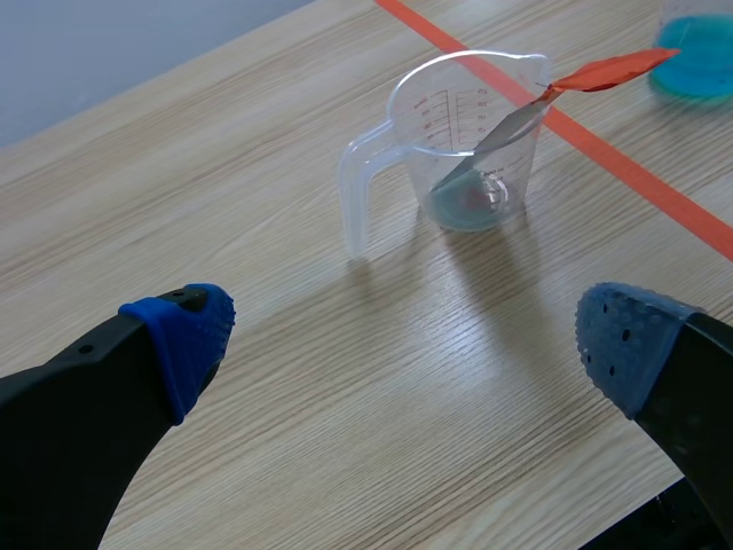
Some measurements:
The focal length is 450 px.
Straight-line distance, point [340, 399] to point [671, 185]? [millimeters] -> Around 260 mm.
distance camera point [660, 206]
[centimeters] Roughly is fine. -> That's 29 cm.
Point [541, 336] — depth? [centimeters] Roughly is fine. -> 26 cm from the camera.
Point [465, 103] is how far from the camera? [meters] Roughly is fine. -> 0.30 m or so.
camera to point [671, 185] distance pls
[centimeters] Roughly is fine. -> Close to 30 cm.
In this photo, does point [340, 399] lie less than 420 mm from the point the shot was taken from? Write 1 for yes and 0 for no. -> 1
